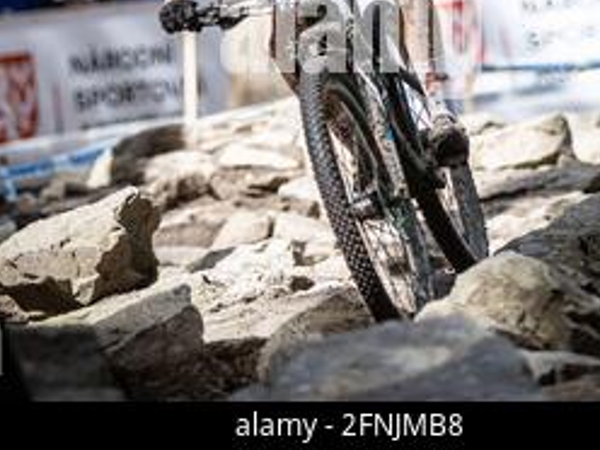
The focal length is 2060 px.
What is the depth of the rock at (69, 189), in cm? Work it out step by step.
Edge pixels: (42, 195), (90, 189)
True size ~ 29.2 cm
Size in the image = sqrt((90 - 42)**2 + (195 - 189)**2) = 48 px
Distance = focal length * true size / size in the image = 2060 * 29.2 / 48 = 1253.2 cm
